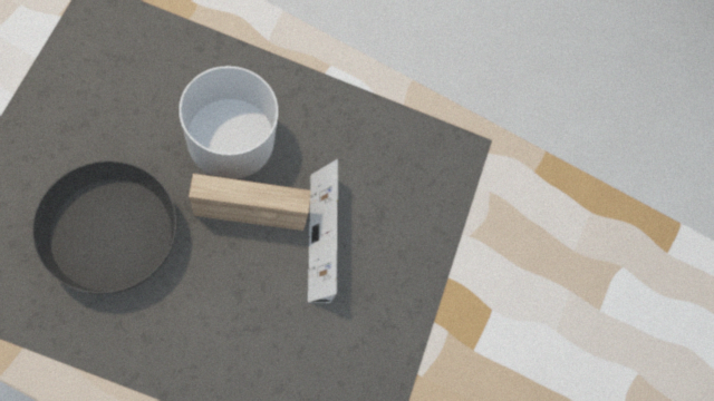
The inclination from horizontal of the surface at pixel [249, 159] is 89 degrees.
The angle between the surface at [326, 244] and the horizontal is 66 degrees.
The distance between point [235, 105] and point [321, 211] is 0.17 meters.
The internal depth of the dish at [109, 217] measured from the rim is 0.04 meters.
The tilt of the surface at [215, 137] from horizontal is 0 degrees.
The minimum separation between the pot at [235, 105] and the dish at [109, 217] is 0.05 meters.
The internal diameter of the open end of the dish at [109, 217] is 0.14 meters.
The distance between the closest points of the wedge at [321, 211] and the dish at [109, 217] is 0.14 meters.
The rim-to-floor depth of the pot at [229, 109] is 0.07 meters.
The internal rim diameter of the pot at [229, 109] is 0.10 meters.
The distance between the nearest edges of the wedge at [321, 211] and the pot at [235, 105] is 0.05 meters.
